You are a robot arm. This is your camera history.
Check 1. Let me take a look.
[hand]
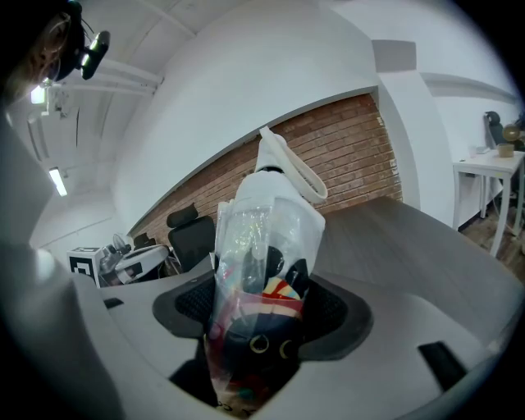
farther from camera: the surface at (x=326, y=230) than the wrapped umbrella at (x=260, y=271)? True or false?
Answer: true
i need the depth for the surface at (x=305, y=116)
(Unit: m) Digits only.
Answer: 0.722
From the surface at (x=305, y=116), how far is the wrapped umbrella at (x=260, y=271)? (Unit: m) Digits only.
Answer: 1.002
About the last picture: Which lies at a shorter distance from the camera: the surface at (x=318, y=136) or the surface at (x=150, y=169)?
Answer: surface at (x=318, y=136)
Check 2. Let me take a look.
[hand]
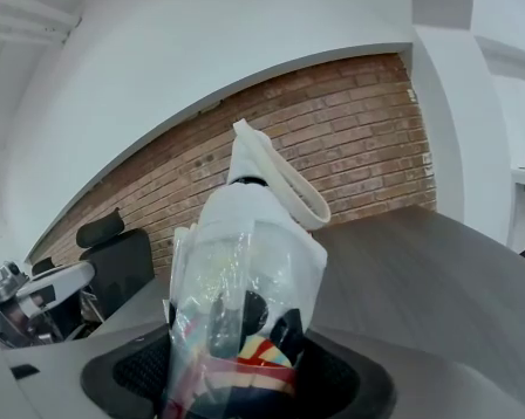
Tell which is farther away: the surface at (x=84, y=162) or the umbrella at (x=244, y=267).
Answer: surface at (x=84, y=162)
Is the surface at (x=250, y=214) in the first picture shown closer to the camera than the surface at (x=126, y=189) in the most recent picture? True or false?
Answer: true
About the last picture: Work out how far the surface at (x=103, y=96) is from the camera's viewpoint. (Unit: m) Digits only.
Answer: 0.717
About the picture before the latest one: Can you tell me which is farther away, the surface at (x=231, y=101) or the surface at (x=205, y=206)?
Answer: surface at (x=205, y=206)
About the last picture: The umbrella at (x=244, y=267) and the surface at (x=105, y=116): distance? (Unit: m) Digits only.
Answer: 1.250
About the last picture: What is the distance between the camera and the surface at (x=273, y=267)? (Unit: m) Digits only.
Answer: 0.060
